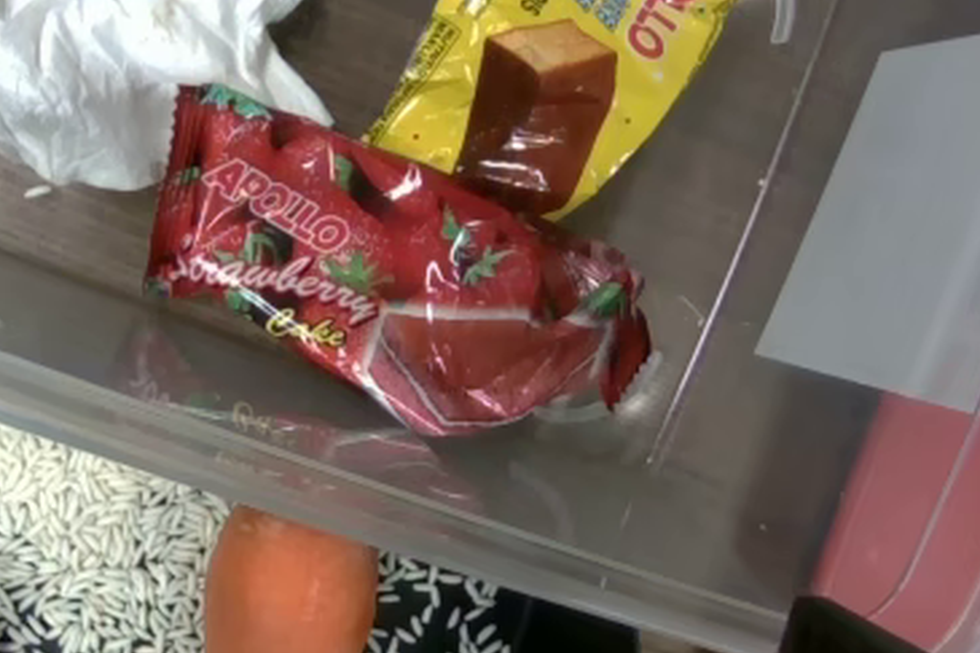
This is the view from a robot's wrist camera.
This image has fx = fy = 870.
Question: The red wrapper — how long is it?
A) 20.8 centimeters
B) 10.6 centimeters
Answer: B) 10.6 centimeters

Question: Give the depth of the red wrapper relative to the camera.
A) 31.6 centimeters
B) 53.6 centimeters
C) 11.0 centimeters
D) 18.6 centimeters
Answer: D) 18.6 centimeters

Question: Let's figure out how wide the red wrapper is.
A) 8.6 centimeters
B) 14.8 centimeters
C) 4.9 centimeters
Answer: C) 4.9 centimeters

